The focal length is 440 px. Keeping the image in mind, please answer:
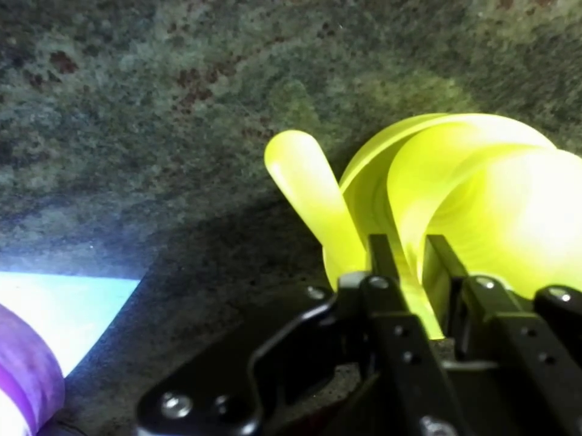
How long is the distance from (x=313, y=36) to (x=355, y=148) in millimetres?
59

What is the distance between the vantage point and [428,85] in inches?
8.49

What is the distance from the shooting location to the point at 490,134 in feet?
0.571

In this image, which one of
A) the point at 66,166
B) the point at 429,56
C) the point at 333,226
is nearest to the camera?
the point at 333,226

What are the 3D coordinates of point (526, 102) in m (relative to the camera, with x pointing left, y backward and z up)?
(-0.121, -0.221, 0.060)

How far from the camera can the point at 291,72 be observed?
8.34 inches

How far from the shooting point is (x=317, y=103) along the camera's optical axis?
21.9 centimetres

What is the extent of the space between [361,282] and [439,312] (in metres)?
0.035

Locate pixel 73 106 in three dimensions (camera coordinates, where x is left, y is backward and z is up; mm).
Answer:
(102, -217, 53)

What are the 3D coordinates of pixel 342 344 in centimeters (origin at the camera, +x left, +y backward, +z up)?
(-1.4, -12.1, -3.5)

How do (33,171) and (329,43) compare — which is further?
(33,171)

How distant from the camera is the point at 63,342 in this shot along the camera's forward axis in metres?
0.285

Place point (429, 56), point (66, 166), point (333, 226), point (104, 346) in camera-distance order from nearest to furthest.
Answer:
1. point (333, 226)
2. point (429, 56)
3. point (66, 166)
4. point (104, 346)

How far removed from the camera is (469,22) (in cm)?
20.3

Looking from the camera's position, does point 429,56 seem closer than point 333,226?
No

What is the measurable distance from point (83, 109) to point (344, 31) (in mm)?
128

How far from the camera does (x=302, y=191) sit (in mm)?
179

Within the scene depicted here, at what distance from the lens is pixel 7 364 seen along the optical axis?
0.286 m

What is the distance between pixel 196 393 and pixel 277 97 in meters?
0.160

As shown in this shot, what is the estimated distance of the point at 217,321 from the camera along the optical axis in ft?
0.923

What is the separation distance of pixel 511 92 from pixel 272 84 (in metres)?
0.120

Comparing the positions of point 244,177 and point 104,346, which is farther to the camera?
point 104,346

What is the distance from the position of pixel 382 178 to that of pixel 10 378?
0.831ft
